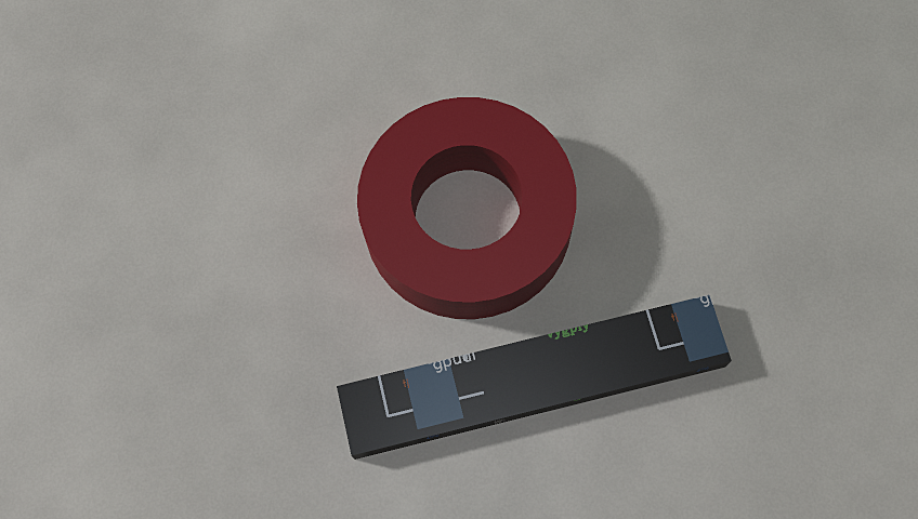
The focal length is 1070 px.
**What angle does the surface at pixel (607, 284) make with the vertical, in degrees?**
90

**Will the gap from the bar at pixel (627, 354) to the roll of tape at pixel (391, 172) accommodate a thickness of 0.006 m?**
Yes.

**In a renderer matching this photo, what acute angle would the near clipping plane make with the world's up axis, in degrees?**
72

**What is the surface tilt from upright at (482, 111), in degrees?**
90

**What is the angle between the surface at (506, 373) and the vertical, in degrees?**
90

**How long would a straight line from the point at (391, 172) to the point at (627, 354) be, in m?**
0.085

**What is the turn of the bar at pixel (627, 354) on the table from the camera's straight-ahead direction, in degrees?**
81

